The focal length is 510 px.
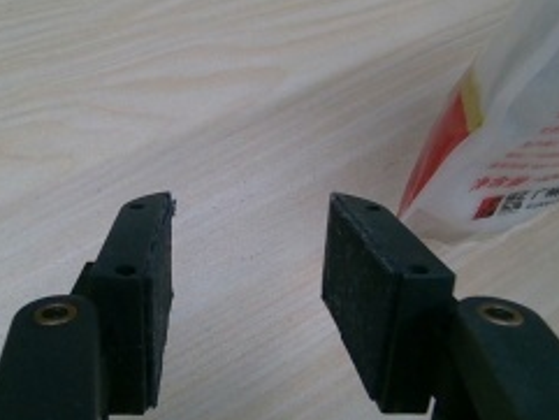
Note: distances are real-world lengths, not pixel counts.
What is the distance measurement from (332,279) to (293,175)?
0.077 metres

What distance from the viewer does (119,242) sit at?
0.087 metres

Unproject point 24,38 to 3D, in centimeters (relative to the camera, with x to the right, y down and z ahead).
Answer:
(-10.1, -6.8, 19.2)

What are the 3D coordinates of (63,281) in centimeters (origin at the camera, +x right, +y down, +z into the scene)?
(-6.4, 2.1, 14.2)

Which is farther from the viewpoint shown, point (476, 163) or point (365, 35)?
point (365, 35)

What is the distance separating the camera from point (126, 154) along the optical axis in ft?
0.565

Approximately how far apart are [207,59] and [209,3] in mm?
37

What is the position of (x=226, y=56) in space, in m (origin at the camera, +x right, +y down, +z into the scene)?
(-0.023, -0.063, 0.211)

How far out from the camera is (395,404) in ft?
0.287

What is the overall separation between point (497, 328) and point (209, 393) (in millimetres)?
86

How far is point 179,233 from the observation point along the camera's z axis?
160 millimetres

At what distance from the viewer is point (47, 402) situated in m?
0.054

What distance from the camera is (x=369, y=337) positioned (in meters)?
0.090

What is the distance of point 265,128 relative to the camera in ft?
0.635

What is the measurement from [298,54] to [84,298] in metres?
0.170

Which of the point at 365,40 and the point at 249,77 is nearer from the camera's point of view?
the point at 249,77

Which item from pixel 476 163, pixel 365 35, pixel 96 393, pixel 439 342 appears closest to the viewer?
pixel 96 393

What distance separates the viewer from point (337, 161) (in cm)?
19.2

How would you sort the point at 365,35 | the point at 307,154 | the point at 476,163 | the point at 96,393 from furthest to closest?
the point at 365,35 > the point at 307,154 > the point at 476,163 > the point at 96,393

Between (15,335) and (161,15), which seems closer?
(15,335)

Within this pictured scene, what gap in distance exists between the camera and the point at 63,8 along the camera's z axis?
206 millimetres

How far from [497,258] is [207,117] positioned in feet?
0.377
